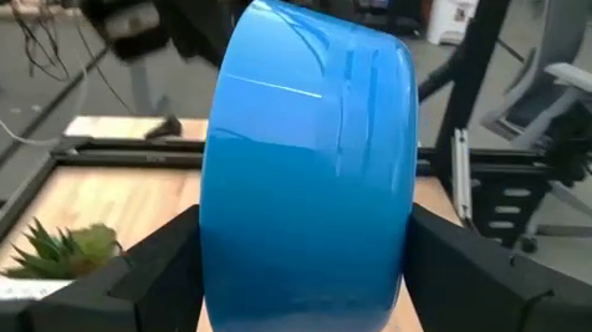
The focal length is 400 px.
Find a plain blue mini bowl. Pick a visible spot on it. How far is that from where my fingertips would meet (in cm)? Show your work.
Where the fingertips would meet: pixel (306, 226), depth ~ 11.0 cm
Plain blue mini bowl: pixel (309, 164), depth ~ 8.9 cm
Ahead = object depth - fingertip depth = 8.9 - 11.0 = -2.1 cm
Right of the fingertips ~ -0.1 cm
Down from the fingertips ~ -1.7 cm
Total distance = sqrt(ahead**2 + right**2 + down**2) = sqrt((-2.1)**2 + (-0.1)**2 + (-1.7)**2) = 2.7 cm
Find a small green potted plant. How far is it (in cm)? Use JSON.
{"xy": [74, 251], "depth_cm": 47.8}
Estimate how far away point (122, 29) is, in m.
0.207
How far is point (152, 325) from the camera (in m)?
0.065
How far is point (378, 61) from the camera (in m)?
0.099
